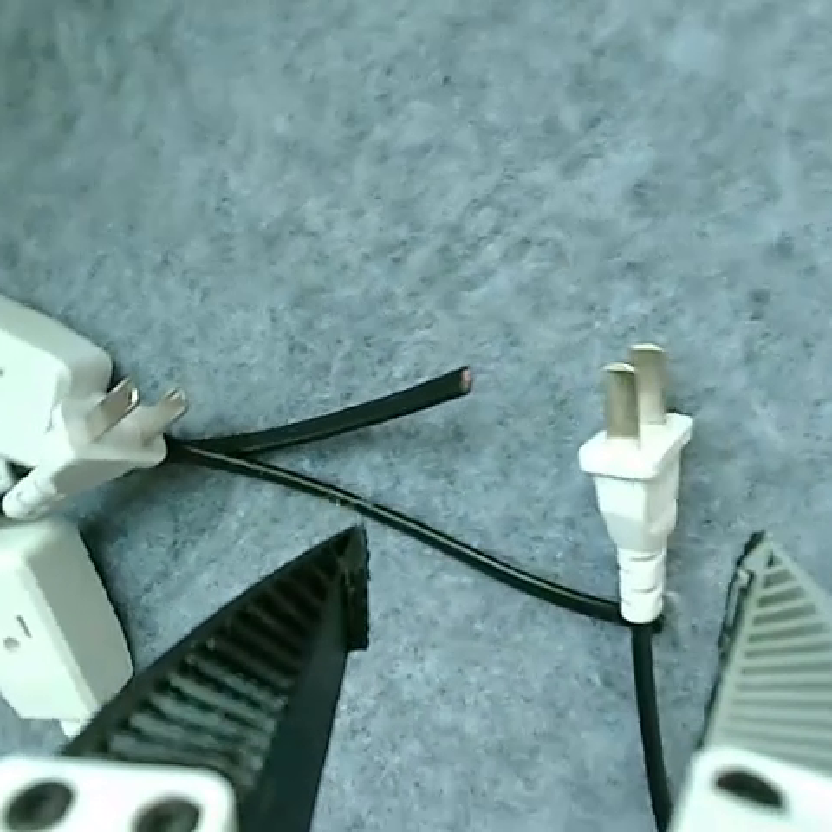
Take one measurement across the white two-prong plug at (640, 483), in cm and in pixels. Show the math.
Physical size ≈ 1.8 cm
Endpoints: (589, 475), (676, 489)
Size in the image = sqrt((676 - 589)^2 + (489 - 475)^2) = 88 px
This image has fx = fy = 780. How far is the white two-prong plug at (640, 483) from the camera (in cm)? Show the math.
Distance from the camera = focal length * physical size / size in the image = 780 * 1.8 / 88 = 16.0 cm
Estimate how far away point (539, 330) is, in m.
0.155
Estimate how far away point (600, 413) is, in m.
0.157
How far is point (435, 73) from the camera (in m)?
0.148
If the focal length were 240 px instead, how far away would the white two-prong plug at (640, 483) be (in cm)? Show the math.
Distance from the camera = focal length * physical size / size in the image = 240 * 1.8 / 88 = 4.9 cm
